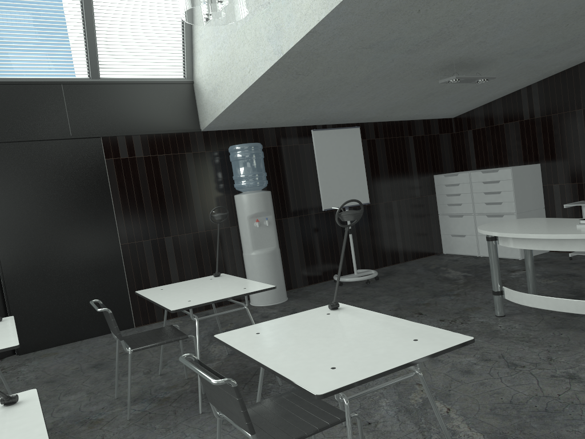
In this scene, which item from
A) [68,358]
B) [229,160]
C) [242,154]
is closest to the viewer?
[68,358]

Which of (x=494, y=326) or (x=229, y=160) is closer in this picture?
(x=494, y=326)

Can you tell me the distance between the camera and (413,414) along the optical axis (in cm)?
273

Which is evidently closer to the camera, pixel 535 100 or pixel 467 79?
pixel 467 79

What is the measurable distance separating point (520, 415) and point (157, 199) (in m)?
4.00

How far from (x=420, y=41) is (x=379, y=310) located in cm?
244

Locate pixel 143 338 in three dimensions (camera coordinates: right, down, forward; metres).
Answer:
(-0.98, 0.78, 3.34)

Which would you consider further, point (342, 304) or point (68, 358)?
point (68, 358)

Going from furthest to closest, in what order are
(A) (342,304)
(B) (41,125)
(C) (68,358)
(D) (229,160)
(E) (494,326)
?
1. (D) (229,160)
2. (B) (41,125)
3. (C) (68,358)
4. (E) (494,326)
5. (A) (342,304)

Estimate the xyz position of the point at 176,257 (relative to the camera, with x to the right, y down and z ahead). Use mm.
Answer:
(-1252, 411, 5481)

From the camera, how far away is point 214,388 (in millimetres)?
1864

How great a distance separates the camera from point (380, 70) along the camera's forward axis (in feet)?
15.7

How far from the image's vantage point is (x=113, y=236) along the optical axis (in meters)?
5.16

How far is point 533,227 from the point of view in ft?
12.8

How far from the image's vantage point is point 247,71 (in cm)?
451

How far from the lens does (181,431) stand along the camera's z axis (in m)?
2.86

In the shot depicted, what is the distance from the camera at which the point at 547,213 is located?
6.60 meters

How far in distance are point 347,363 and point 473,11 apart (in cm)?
318

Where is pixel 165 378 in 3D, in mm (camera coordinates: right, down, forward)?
(-926, 1164, 3707)

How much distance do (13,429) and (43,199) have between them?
3697 millimetres

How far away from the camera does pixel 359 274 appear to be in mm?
6218

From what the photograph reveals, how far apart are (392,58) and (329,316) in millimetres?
2928

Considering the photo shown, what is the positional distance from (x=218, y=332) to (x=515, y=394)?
8.91 ft
